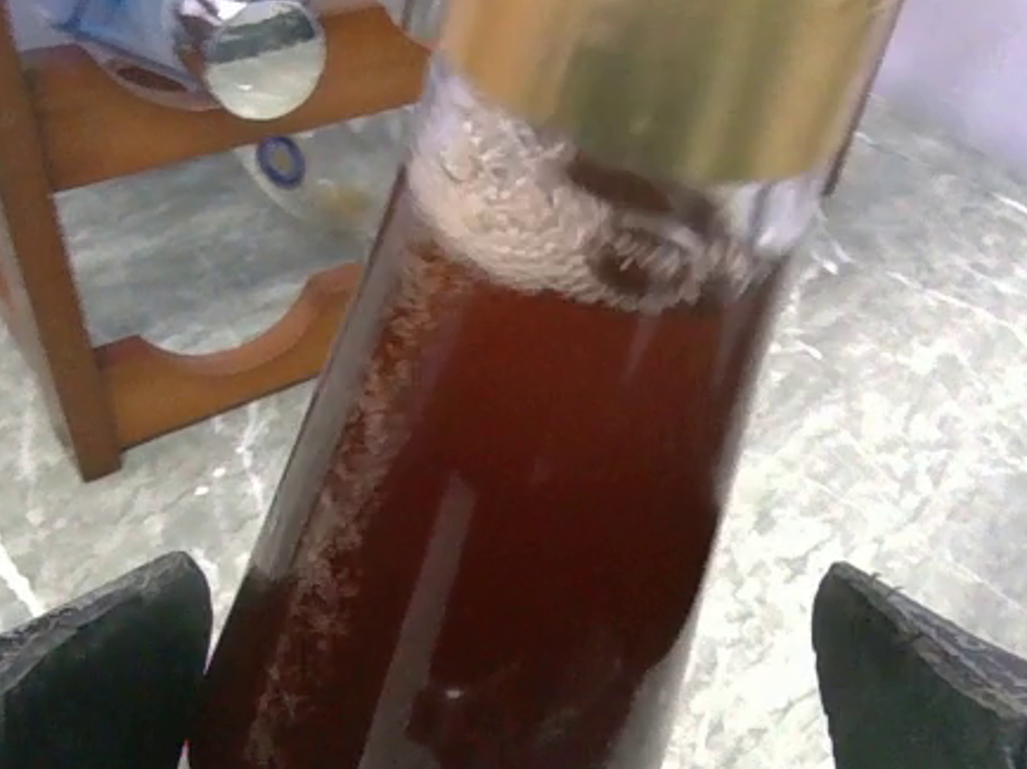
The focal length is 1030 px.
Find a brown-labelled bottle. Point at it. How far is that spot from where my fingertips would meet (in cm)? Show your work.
Where the fingertips would meet: at (509, 581), depth ≈ 14.9 cm
Brown-labelled bottle: at (431, 732), depth ≈ 10.7 cm
Forward = object depth - fingertip depth = 10.7 - 14.9 = -4.2 cm
Right of the fingertips ≈ -0.6 cm
Down from the fingertips ≈ 1.1 cm
Total distance = √(forward² + right² + down²) = √((-4.2)² + (-0.6)² + 1.1²) = 4.4 cm
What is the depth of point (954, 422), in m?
0.458
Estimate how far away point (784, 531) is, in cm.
40.0
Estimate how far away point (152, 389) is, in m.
0.377
